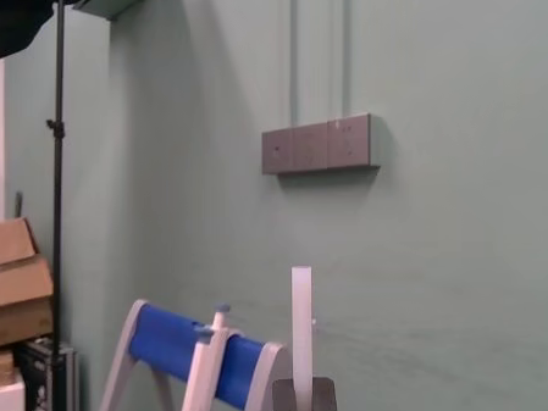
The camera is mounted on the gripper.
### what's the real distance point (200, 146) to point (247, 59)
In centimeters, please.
Approximately 25 centimeters.

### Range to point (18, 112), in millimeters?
Approximately 2270 millimeters.

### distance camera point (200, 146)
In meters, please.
Approximately 1.19 meters.

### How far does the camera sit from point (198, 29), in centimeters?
Approximately 121 centimeters.

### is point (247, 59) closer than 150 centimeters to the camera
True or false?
True.

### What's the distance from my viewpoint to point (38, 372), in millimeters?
Approximately 1641 millimeters.

